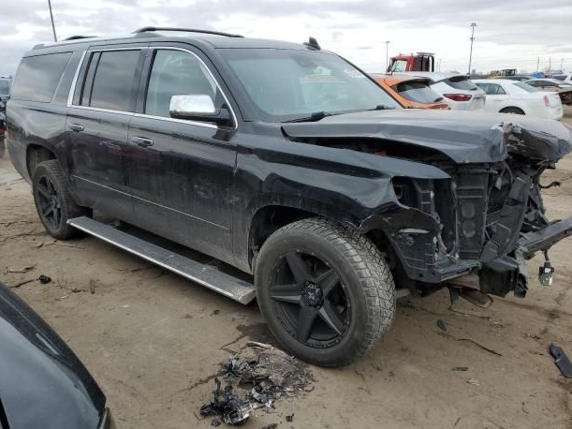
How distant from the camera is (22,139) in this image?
5577 mm

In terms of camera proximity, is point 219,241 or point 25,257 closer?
point 219,241

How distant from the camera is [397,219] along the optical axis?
2624 mm

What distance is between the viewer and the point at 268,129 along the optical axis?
3203 millimetres

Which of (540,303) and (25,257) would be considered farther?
(25,257)

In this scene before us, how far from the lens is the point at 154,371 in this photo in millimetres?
3114

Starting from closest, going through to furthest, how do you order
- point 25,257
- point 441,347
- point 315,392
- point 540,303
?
point 315,392
point 441,347
point 540,303
point 25,257

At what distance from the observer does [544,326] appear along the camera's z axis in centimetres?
371

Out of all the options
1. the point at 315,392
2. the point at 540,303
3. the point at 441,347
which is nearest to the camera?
the point at 315,392

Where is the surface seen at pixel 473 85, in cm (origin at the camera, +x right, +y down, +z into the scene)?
(487, -335, 1324)

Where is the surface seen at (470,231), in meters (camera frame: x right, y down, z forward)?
(1.02, 0.10, 2.80)

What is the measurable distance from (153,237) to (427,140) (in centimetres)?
339

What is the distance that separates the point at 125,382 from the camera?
300 cm

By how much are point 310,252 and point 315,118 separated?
986mm

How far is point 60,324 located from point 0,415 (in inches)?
100

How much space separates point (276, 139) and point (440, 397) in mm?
1787

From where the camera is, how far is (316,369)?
312cm

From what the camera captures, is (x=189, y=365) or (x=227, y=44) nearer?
(x=189, y=365)

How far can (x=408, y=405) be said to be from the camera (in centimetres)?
283

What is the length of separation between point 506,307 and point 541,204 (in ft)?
2.84

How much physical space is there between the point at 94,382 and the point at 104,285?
286 cm

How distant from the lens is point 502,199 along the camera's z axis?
315cm

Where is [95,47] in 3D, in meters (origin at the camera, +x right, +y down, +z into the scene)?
(-1.75, -1.53, 4.69)
